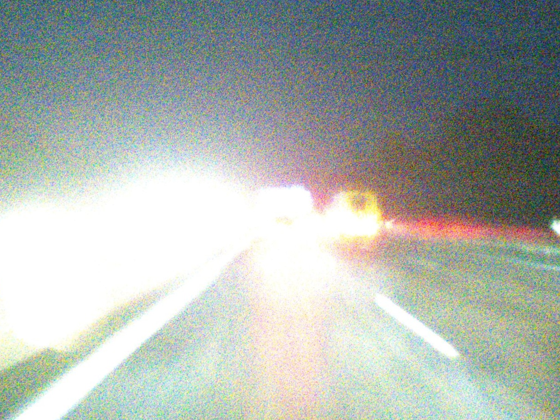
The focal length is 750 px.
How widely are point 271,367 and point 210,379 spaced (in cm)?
73

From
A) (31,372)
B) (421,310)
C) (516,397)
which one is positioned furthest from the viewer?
(421,310)

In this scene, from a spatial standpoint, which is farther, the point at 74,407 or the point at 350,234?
the point at 350,234

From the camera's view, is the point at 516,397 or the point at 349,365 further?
the point at 349,365

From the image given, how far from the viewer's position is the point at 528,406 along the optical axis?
20.6ft

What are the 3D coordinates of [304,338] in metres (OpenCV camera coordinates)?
(0.32, 1.60, 9.80)

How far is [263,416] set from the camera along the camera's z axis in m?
5.94

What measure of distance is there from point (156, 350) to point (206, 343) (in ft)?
2.59

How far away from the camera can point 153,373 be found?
7.48 metres

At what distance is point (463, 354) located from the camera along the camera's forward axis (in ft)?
28.5

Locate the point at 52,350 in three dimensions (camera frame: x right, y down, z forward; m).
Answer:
(-2.65, 1.56, 8.79)

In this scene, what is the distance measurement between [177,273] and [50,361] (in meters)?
12.3

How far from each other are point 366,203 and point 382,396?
6353 cm

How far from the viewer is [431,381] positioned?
23.6 ft

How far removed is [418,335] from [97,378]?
4670 mm

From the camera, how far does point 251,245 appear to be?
95.0 ft

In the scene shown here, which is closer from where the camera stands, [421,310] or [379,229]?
[421,310]

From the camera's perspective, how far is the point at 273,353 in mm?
8653

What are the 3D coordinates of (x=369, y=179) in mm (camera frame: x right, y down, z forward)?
(8303, -2731, 69521)

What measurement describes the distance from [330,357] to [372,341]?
1090 mm

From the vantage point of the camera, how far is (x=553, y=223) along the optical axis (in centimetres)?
3406

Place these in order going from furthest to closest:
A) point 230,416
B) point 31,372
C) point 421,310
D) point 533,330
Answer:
1. point 421,310
2. point 533,330
3. point 31,372
4. point 230,416

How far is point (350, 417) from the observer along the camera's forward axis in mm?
5828
